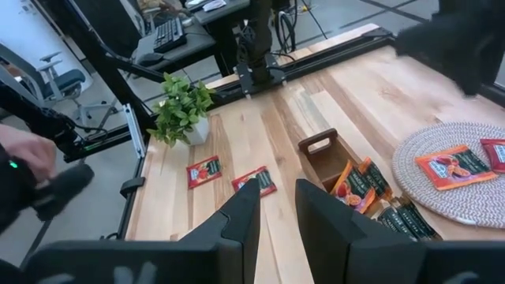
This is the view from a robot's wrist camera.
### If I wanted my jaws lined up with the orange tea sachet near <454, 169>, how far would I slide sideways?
right 28.2 cm

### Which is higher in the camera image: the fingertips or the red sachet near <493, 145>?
the red sachet near <493, 145>

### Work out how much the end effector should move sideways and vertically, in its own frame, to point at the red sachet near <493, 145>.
right 34.3 cm, down 7.9 cm

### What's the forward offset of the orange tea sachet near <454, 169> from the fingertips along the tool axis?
23.9 cm

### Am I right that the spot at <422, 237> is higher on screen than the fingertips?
no

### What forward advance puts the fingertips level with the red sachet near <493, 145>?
25.6 cm

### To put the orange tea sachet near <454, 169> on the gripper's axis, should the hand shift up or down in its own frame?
down

